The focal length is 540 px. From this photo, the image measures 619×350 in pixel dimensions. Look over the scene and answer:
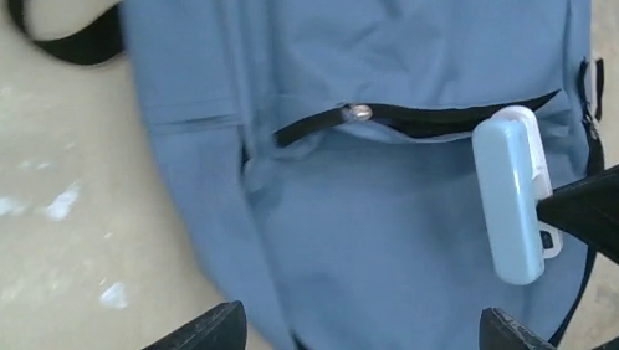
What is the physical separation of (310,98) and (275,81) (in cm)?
2.2

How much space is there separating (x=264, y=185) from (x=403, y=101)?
0.322 feet

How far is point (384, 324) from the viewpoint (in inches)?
14.02

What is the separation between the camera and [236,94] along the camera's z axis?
311 millimetres

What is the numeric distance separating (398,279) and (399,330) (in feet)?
0.116

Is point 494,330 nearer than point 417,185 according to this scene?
Yes

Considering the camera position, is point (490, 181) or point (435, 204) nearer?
point (490, 181)

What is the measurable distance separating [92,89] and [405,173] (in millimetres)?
218

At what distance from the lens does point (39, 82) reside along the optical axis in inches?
15.09

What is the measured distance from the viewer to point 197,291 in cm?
38.9

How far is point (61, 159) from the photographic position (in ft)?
1.249

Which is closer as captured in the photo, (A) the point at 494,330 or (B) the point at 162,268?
(A) the point at 494,330

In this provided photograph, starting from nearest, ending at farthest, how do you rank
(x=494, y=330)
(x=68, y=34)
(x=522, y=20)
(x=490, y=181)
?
(x=494, y=330), (x=490, y=181), (x=522, y=20), (x=68, y=34)

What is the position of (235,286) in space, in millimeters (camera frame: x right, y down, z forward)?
(-43, 66, 321)

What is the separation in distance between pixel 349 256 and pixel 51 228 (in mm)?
196

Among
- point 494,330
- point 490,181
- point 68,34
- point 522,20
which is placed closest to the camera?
point 494,330

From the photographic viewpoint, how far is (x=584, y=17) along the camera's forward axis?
388 millimetres

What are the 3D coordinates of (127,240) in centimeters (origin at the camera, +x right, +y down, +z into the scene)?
(-12.2, 4.5, 38.3)

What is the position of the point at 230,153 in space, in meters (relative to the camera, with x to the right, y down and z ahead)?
(-0.043, -0.011, 0.312)

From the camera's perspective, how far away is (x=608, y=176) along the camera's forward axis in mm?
282

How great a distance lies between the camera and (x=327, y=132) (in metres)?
0.329

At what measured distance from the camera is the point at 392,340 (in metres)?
0.354
